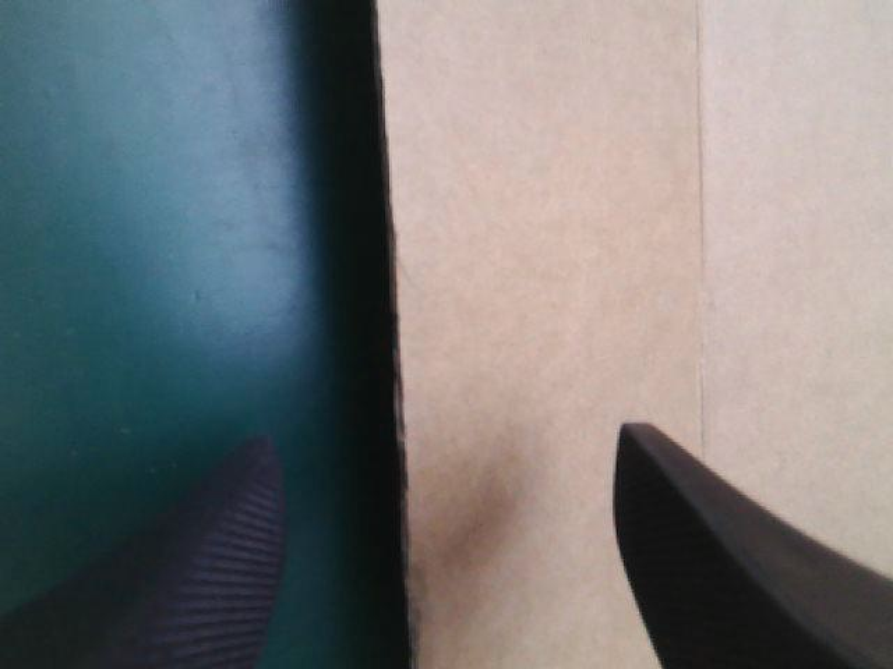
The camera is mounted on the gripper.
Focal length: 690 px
Viewed through the wrist-mounted camera, the teal-green cover @ 169,251 is displaced vertically from the gripper's boresight by 3.2 cm up.
The z-distance from the camera to the teal-green cover @ 169,251 is 13.8 cm.
The lateral correction needed for the teal-green cover @ 169,251 is to the left.
